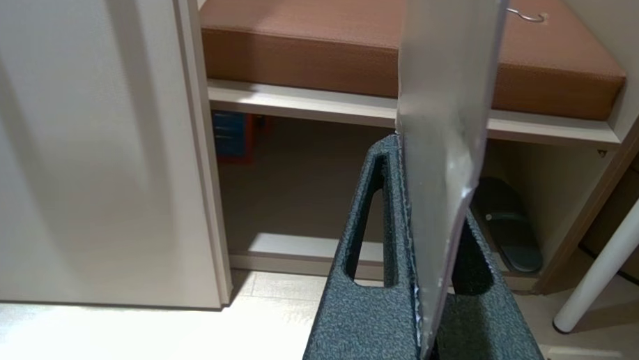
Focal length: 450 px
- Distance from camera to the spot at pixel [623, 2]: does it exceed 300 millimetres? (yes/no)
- Yes
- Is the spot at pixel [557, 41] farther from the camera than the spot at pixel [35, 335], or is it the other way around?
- I'd go with the spot at pixel [35, 335].
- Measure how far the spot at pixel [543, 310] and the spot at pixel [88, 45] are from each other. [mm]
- Somewhere around 951 millimetres.
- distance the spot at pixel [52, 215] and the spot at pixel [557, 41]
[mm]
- Around 874 millimetres, point to point.
